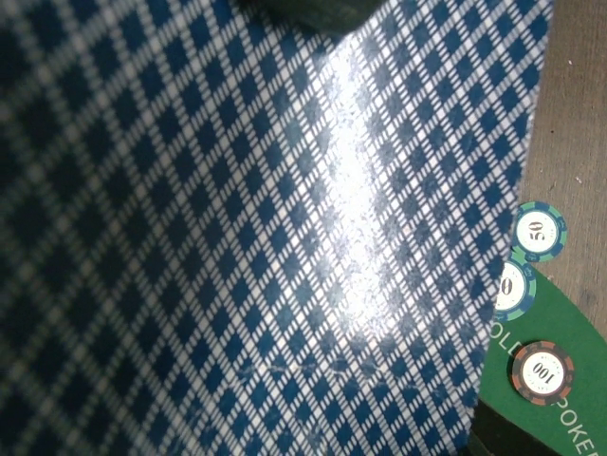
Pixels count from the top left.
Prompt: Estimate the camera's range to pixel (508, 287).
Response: 20 cm.

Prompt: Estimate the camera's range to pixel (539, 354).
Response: 24 cm.

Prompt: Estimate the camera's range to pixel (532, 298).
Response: 20 cm.

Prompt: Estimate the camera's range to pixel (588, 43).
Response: 26 cm.

